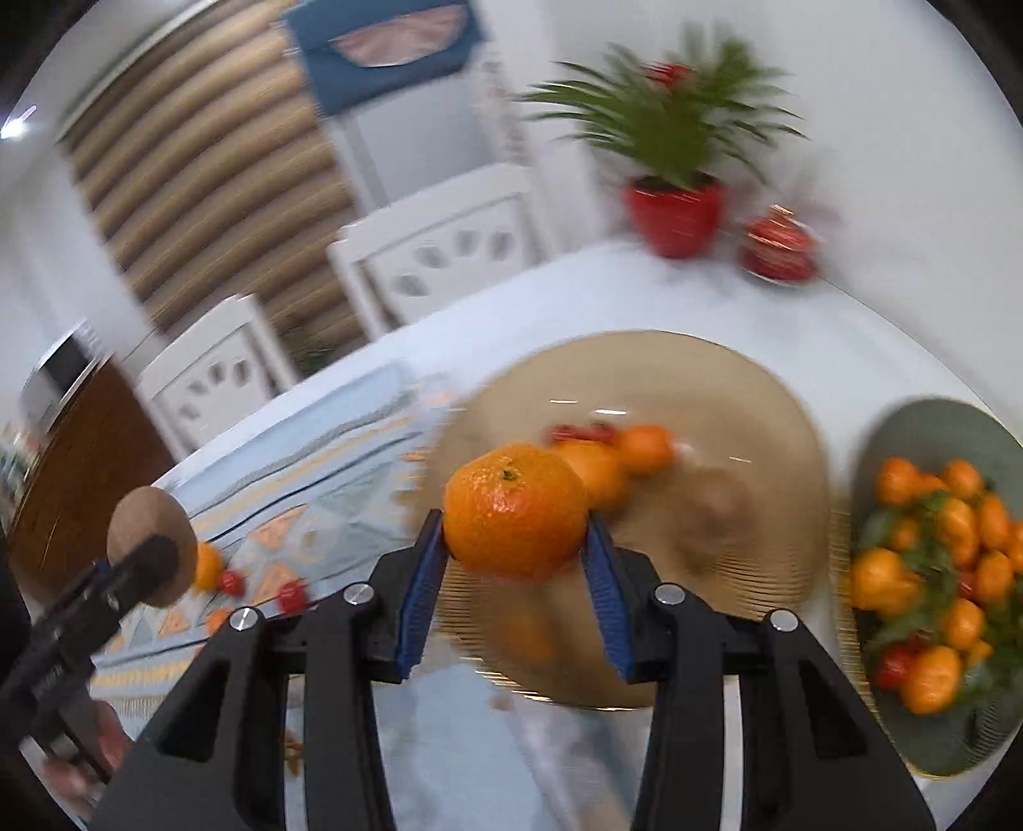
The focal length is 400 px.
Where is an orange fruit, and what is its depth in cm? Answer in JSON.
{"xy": [516, 503], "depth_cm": 10.1}
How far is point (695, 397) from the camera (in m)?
0.28
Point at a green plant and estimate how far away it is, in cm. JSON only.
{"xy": [672, 116], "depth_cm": 33.5}
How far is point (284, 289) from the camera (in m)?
1.52
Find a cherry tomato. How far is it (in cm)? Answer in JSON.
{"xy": [293, 598], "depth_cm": 26.6}
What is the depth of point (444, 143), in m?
0.86
